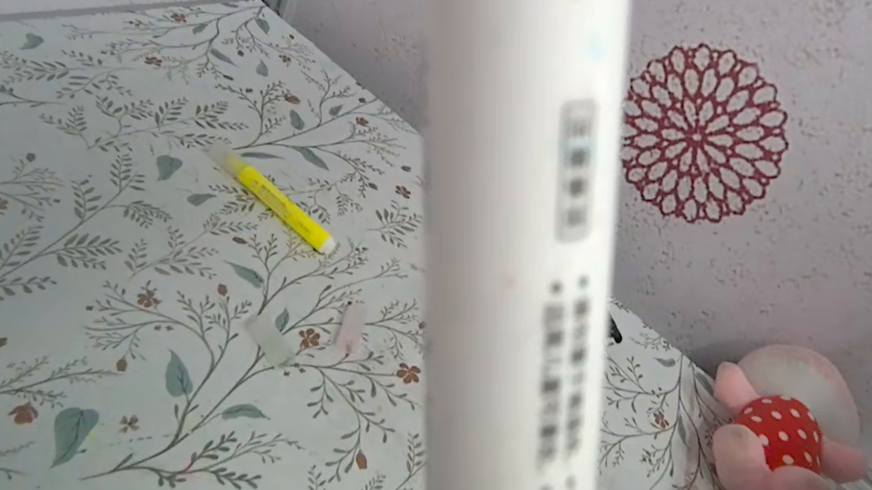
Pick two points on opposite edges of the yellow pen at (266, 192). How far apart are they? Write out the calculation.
Physical size ≈ 13.3 cm
Opposite edges: (220, 151), (333, 251)
Apparent size = sqrt((333 - 220)^2 + (251 - 151)^2) = 151 px
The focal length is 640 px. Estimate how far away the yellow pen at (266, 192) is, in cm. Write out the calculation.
Depth = focal length * physical size / apparent size = 640 * 13.3 / 151 = 56.4 cm
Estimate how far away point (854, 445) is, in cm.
56.6
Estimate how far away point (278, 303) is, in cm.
47.2
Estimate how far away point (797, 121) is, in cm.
60.2
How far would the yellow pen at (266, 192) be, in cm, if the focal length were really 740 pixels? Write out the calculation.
Depth = focal length * physical size / apparent size = 740 * 13.3 / 151 = 65.2 cm
